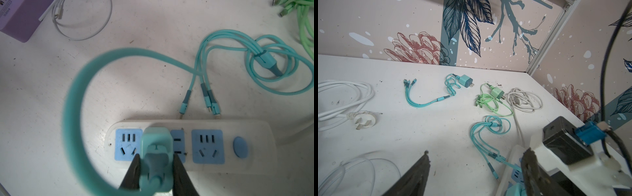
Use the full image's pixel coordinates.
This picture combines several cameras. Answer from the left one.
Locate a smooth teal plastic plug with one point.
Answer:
(156, 138)

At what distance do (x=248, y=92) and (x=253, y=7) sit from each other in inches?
5.01

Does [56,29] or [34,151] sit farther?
[56,29]

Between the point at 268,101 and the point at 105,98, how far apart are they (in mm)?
235

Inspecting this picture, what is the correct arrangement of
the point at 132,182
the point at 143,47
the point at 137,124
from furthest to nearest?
the point at 143,47 → the point at 137,124 → the point at 132,182

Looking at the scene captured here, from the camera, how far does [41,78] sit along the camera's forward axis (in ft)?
0.613

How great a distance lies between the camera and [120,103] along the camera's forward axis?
169mm

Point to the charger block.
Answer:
(18, 24)

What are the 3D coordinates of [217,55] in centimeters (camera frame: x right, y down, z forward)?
(9.1, -5.8, 16.5)

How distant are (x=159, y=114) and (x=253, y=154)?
0.115 m

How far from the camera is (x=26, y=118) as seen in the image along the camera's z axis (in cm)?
18.0

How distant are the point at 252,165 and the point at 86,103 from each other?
23.0 centimetres

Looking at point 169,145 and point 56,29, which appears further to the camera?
point 56,29

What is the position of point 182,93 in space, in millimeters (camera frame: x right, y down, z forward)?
(39, -4, 163)

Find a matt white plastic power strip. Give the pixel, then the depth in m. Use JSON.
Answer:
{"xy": [246, 126], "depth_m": 0.124}

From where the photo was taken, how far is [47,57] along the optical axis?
191 millimetres

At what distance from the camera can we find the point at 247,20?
0.168 metres

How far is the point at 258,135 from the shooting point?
12.2cm

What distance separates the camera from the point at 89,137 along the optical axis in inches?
6.55

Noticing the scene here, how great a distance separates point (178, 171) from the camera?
0.068m

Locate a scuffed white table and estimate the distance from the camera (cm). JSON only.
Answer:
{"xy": [42, 101], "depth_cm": 18.1}
